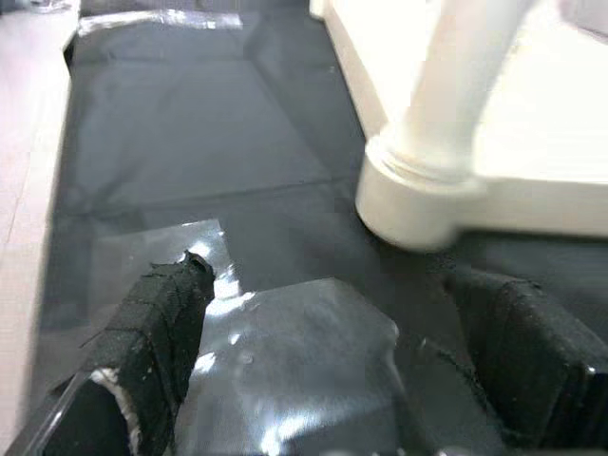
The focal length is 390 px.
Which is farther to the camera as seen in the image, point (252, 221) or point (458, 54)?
point (252, 221)

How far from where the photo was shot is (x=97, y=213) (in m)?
0.204

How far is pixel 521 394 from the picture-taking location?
0.072 meters

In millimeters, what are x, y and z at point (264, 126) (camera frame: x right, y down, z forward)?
(-32, -74, 283)

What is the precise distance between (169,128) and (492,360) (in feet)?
0.826

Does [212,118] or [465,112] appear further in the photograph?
[212,118]

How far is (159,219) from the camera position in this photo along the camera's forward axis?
204 millimetres

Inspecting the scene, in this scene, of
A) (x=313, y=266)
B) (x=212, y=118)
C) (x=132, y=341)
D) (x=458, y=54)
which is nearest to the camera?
(x=132, y=341)

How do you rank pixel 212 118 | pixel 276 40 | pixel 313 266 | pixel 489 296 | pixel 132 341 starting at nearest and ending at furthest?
pixel 132 341
pixel 489 296
pixel 313 266
pixel 212 118
pixel 276 40

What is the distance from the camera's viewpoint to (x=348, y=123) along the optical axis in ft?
0.976

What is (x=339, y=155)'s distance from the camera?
26.5 cm

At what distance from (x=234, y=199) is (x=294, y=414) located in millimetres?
127

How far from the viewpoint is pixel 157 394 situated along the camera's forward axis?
71 millimetres

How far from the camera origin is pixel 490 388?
82mm

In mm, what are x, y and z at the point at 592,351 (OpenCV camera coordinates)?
(45, 20, 62)

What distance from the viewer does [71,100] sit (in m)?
0.285

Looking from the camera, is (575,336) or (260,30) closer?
(575,336)

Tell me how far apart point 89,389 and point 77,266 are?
0.141 meters

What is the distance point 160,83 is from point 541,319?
1.061 feet

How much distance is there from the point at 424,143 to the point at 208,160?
5.66 inches

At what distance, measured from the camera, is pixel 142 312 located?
0.070 metres

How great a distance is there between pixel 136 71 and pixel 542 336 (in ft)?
1.144

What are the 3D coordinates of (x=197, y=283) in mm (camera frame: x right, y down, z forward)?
(-27, 13, 93)
